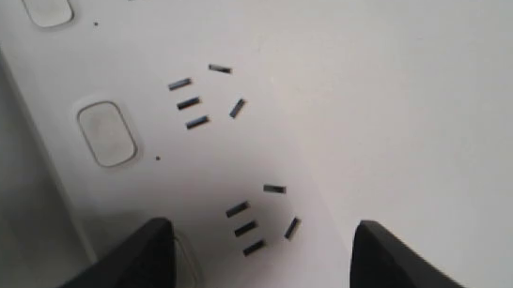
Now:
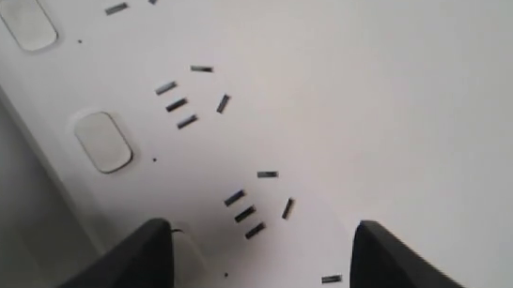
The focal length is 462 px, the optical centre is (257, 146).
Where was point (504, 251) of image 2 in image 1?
out of view
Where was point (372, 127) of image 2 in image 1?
[429, 240]
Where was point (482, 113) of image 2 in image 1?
out of view
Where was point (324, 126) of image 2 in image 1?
hidden
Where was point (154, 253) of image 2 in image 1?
on the gripper
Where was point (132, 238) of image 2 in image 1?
on the gripper
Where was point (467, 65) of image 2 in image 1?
out of view
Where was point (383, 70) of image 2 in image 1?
[446, 179]
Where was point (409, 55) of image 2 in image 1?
[472, 164]
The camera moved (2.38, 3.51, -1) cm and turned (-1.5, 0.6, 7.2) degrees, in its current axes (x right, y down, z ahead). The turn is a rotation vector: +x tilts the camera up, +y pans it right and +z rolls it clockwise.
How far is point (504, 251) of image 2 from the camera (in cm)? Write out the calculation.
In image 1: out of view, so can't triangulate
Depth ≈ 23.1 cm
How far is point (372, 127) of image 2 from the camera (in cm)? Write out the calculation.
In image 1: (429, 240)
Lens distortion: small
With the camera's turn undone = (429, 240) rotated by (1.5, -0.6, -7.2) degrees = (432, 205)
Parallax in y = 205 - 127 = 78 px
Pixels from centre = 205 - 146 = 59 px
Depth = (focal length × move down - pixels from centre × move ahead) / parallax = (462 × 3.51 - 59 × (-1)) / 78 = (1621.62 - (-59)) / 78 = 1680.62 / 78 = 21.5 cm
